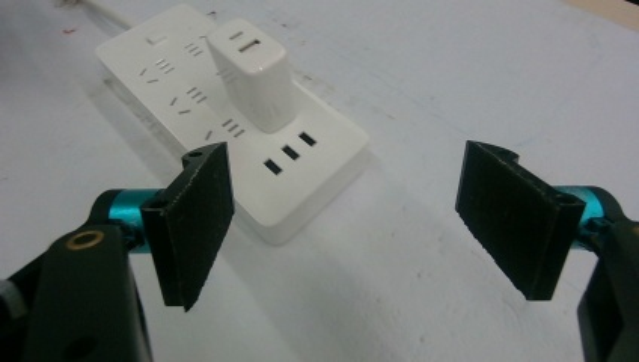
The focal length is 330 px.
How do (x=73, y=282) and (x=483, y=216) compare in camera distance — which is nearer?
(x=73, y=282)

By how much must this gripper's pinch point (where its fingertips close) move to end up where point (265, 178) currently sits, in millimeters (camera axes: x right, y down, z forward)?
(-38, -10, 71)

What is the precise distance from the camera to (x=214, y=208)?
0.331 ft

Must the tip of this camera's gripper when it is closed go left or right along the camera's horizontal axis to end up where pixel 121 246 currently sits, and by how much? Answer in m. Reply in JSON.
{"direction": "left", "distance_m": 0.050}

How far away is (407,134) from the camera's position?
23.4 cm

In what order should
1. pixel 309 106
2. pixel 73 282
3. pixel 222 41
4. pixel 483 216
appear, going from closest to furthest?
pixel 73 282 < pixel 483 216 < pixel 222 41 < pixel 309 106

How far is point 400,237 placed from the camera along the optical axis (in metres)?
0.197

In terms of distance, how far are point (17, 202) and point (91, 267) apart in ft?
0.728

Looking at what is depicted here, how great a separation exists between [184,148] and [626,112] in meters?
0.303

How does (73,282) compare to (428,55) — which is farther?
(428,55)

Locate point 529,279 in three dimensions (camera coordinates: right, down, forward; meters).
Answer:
(0.053, 0.025, 0.082)

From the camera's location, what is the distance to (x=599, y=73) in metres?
0.250

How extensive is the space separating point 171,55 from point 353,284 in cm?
20.7

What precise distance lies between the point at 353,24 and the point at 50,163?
267 mm

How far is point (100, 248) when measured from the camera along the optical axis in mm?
67

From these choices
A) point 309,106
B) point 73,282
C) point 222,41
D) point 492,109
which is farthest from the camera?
point 492,109

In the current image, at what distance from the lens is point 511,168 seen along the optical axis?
8.8cm

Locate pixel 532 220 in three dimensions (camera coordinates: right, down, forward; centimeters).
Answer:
(5.3, 1.0, 8.0)

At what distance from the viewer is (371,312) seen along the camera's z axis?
176 mm

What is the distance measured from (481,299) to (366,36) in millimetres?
227

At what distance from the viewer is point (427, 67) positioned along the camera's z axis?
10.47 inches

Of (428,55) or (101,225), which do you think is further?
(428,55)

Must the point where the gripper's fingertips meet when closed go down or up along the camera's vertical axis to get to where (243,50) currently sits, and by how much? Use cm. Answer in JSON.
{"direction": "up", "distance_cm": 7.6}

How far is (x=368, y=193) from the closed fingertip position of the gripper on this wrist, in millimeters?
102

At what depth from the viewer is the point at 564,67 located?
256mm

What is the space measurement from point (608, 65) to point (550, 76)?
4.6 centimetres

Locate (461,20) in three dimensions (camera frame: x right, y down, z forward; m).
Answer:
(0.129, -0.145, 0.292)
